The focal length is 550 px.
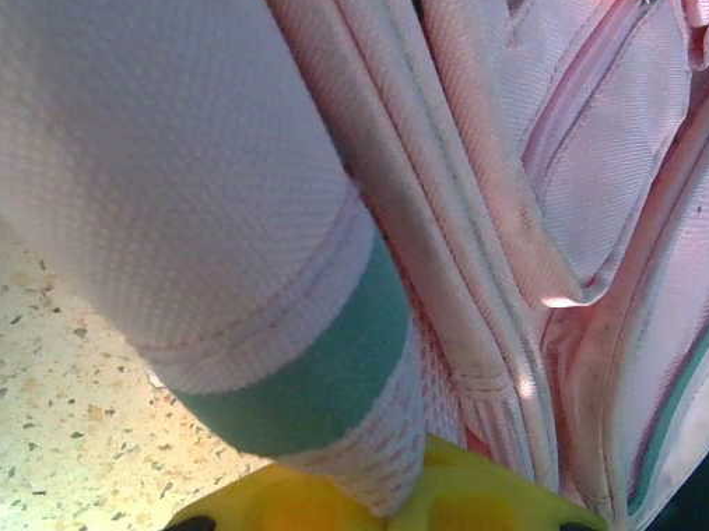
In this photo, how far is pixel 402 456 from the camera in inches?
2.56

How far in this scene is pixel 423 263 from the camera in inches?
3.77

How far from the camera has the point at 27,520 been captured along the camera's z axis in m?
0.132

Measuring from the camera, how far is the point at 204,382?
2.22 inches

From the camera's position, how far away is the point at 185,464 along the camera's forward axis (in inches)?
6.31

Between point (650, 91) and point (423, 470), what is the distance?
0.133 meters

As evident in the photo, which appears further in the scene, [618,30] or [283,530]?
[618,30]

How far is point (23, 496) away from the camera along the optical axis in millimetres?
130

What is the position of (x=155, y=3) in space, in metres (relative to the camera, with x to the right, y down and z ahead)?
(-0.017, -0.023, 0.047)

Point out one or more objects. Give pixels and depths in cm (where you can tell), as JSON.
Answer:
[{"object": "teal band", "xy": [330, 383]}, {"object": "pink strap", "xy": [210, 207], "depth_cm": 5.1}]

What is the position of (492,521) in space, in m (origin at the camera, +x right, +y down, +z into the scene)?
(0.018, 0.033, 0.068)

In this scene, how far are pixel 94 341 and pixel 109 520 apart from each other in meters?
0.052

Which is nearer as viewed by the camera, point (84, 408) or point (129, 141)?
point (129, 141)

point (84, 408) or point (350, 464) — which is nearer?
point (350, 464)

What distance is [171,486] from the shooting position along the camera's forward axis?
159 millimetres

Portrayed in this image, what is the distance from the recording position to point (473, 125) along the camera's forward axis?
10.1 centimetres

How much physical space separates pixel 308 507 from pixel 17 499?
9.5 centimetres

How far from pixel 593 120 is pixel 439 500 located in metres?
0.110
